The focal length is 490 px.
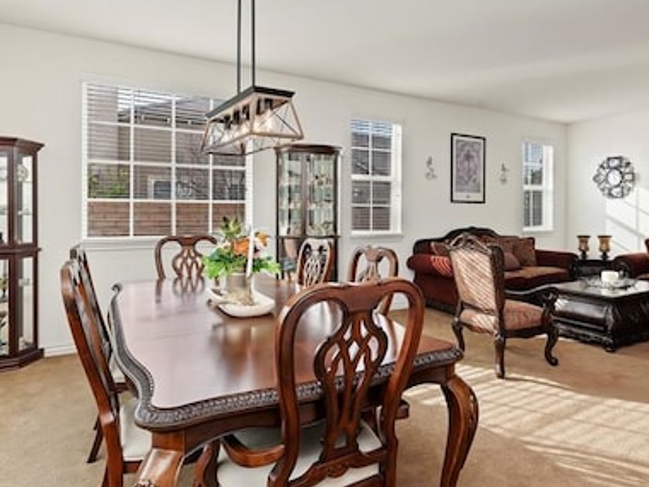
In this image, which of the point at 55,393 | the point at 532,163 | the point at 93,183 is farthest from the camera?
the point at 532,163

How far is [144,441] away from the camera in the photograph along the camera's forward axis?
1.88 metres

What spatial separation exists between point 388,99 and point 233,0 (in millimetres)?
2931

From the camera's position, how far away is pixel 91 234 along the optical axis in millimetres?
4605

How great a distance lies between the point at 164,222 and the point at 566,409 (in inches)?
148

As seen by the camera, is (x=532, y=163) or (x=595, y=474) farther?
(x=532, y=163)

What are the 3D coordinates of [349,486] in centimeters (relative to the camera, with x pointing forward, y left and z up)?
(154, -9, -73)

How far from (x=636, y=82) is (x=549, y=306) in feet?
10.7

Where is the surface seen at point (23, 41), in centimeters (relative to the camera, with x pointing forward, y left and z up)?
(423, 240, 164)

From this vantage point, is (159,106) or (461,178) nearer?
(159,106)

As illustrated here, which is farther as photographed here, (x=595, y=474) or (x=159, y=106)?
(x=159, y=106)

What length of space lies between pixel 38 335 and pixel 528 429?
3.86 m

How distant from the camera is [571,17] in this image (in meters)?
3.50

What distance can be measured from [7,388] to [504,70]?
5.03 metres

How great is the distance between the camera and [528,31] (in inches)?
150

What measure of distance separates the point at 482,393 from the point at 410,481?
4.04 ft

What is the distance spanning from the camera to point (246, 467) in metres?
1.52

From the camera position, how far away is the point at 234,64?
5.00 meters

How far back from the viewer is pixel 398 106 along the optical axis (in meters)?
6.10

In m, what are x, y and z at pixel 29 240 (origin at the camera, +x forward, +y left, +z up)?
(4.26, 2.31, 0.04)

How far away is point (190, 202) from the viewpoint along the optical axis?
16.3 feet

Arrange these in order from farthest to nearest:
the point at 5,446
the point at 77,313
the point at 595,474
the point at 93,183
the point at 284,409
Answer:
the point at 93,183 → the point at 5,446 → the point at 595,474 → the point at 77,313 → the point at 284,409

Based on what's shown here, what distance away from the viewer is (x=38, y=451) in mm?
2749
